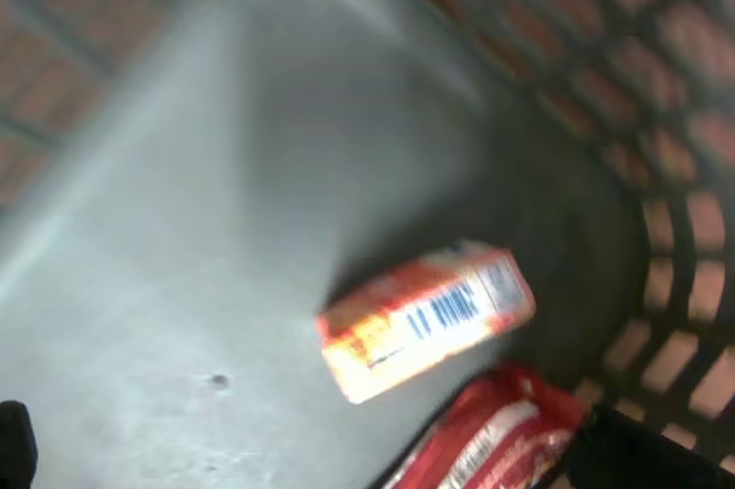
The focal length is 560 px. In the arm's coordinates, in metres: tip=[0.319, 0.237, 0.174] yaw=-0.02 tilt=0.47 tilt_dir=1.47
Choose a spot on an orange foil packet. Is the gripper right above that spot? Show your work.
Orange foil packet: at (450, 299)
Spot straight below the gripper: (280, 318)
Offset right in the image ~ 0.059 m
Offset up in the image ~ 0.014 m
Image right, in the arm's axes = (cos(yaw), sin(yaw)) = (cos(-0.02), sin(-0.02)) = (1.000, -0.020)
Image up, in the arm's axes = (-sin(yaw), cos(yaw)) = (0.020, 1.000)
Move = offset right * image right + offset up * image up = 0.059 * (1.000, -0.020) + 0.014 * (0.020, 1.000) = (0.059, 0.013) m
New position = tip + move = (0.319, 0.237) + (0.059, 0.013) = (0.378, 0.250) m
Length of the move = sqrt(0.059**2 + 0.013**2) = 0.060 m
Lined up (within 0.02 m)? 0.060 >= 0.02, so no
